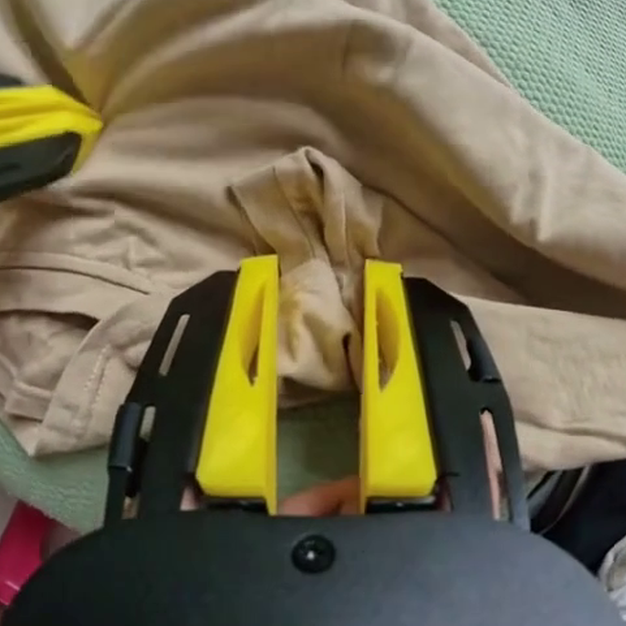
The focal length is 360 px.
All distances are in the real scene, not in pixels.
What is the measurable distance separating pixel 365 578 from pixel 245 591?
18 mm

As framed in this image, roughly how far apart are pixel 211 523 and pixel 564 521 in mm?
243

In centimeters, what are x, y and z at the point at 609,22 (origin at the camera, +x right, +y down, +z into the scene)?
(26.4, -25.0, 18.6)

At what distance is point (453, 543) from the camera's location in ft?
0.158

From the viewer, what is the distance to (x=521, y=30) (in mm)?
172

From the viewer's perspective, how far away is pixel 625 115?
0.641 feet

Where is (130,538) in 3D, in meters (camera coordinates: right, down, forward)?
(-0.030, 0.037, 0.049)

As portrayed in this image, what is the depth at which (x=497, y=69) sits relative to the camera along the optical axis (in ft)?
0.558

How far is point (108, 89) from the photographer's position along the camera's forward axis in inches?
5.55

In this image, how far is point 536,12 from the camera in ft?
0.573

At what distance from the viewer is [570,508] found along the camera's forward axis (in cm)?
18.4

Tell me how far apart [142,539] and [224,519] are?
0.014m

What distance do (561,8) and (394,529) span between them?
0.351m

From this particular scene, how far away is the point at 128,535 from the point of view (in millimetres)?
50

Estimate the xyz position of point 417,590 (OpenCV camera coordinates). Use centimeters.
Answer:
(1.5, 4.1, 4.4)

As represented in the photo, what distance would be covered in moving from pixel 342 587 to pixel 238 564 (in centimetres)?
1.6

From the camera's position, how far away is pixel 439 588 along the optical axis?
44mm
